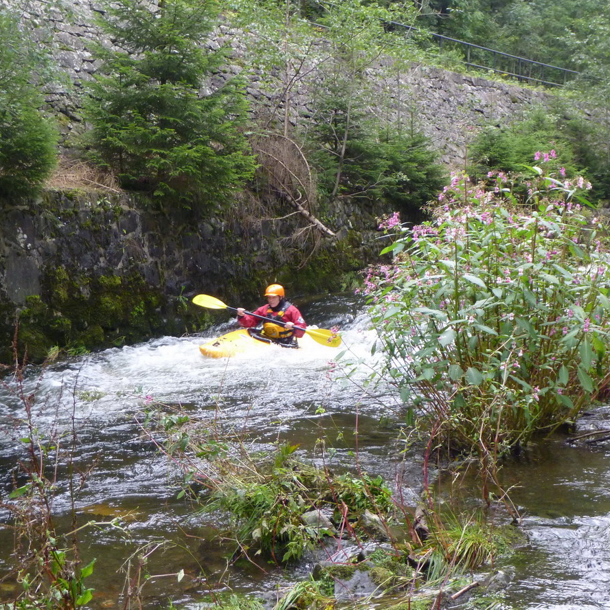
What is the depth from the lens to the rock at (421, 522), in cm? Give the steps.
Edges: (416, 506), (425, 540)
Real span parallel to the image plane ≈ 15.6 cm
Span in the image = √((425 - 416)² + (540 - 506)²) = 35 px
Focal length ≈ 1120 px
Distance = focal length · real span / span in the image = 1120 · 15.6 / 35 = 499.2 cm
